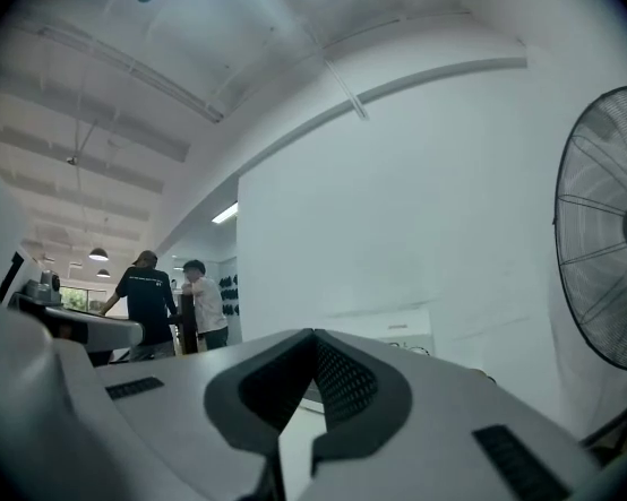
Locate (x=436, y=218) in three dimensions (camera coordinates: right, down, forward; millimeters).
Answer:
(448, -115, 537)

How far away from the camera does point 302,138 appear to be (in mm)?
944

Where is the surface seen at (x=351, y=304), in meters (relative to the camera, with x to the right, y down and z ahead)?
(0.153, 0.220, 0.665)

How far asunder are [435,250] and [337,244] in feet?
1.26

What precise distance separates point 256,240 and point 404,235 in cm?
80.9

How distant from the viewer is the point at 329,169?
80.7 cm

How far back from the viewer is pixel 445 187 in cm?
52.6

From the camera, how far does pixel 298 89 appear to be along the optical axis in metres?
1.00

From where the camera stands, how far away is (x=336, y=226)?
0.74 metres

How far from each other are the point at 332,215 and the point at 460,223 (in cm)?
51.8

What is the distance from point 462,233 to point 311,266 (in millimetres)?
623

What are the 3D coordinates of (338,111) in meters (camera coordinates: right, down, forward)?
(0.144, -0.802, 0.814)

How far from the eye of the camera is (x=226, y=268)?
4.31 metres

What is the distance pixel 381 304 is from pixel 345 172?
0.61 m

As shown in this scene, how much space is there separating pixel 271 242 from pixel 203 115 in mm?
2032

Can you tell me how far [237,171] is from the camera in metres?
1.20

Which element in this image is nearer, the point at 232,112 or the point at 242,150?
the point at 242,150

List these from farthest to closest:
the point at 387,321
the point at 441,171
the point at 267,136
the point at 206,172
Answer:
the point at 206,172 → the point at 267,136 → the point at 441,171 → the point at 387,321

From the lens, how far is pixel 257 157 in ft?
3.62

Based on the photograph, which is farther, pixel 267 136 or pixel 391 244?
pixel 267 136

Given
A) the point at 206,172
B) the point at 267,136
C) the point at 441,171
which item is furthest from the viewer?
the point at 206,172

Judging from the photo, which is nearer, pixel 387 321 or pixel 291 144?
pixel 387 321

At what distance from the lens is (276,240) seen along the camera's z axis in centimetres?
92.3
